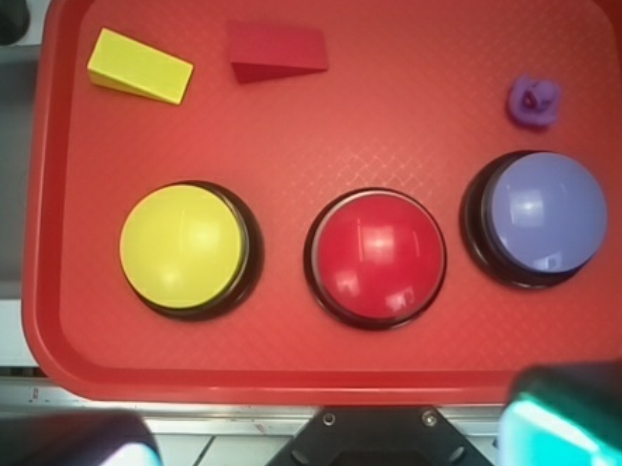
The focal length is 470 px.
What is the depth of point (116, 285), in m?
0.292
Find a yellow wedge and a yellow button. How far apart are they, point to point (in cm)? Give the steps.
Yellow wedge: pixel (138, 66), depth ≈ 28.6 cm
Yellow button: pixel (182, 245), depth ≈ 25.7 cm
Gap across the image ≈ 12.2 cm
Depth gap = 28.6 - 25.7 = 2.9 cm
Total distance = √(gap across the image² + depth gap²) = √(12.2² + 2.9²) = 12.5 cm
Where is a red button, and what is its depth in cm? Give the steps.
Pixel: (376, 256)
Edges: (327, 308), (425, 210)
Size in the image = √((425 - 327)² + (308 - 210)²) = 139 px
Actual size ≈ 8.0 cm
Depth = focal length · actual size / size in the image = 470 · 8.0 / 139 = 27.1 cm
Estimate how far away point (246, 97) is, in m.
0.300
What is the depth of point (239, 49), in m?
0.280
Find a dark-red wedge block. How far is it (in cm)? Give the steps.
Pixel: (276, 51)
Edges: (227, 52), (327, 52)
Size in the image = 327 - 227 = 100 px
Actual size ≈ 6.4 cm
Depth = focal length · actual size / size in the image = 470 · 6.4 / 100 = 30.1 cm
